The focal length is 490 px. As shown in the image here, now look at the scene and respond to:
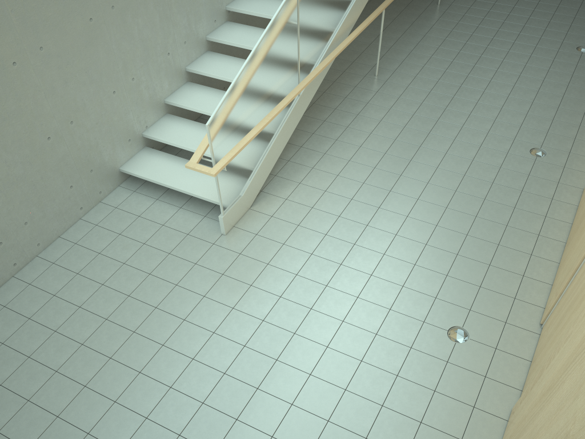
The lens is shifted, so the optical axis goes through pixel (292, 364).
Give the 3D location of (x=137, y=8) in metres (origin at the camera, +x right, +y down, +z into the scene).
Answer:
(-1.56, -3.59, 4.90)

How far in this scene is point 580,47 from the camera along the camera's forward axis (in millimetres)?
7207

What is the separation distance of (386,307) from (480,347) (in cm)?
89

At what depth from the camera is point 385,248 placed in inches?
192

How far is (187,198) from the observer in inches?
213

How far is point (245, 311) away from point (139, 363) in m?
1.05

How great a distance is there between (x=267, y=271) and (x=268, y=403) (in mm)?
1477

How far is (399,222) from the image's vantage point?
5111 millimetres

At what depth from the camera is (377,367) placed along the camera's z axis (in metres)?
4.09

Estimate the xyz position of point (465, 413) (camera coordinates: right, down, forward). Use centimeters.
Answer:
(136, 38, 382)

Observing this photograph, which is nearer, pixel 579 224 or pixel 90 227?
pixel 579 224

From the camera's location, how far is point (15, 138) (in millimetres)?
4285

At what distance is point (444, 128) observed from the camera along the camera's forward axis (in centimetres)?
609

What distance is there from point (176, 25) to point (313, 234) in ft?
9.53

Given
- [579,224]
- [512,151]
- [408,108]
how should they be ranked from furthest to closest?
[408,108] > [512,151] > [579,224]

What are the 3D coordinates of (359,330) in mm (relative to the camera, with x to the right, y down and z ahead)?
(591, -309, 4312)

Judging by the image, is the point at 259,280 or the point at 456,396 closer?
the point at 456,396

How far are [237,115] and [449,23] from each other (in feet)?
18.0

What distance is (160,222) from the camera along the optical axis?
520cm

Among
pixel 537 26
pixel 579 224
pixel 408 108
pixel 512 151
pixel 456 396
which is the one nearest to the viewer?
pixel 456 396

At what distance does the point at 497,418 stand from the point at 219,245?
10.2ft

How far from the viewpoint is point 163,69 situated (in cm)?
551
